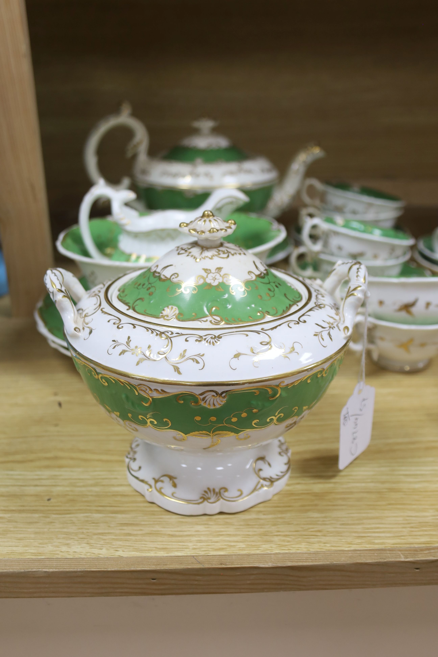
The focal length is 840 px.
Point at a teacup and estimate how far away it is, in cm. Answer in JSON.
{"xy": [328, 263], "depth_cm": 72.9}
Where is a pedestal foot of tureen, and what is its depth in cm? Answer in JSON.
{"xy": [207, 477], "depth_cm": 49.4}
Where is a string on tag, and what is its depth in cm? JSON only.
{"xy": [364, 348], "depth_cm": 52.4}
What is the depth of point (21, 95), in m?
0.655
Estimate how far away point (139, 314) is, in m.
0.455
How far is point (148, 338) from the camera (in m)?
0.437
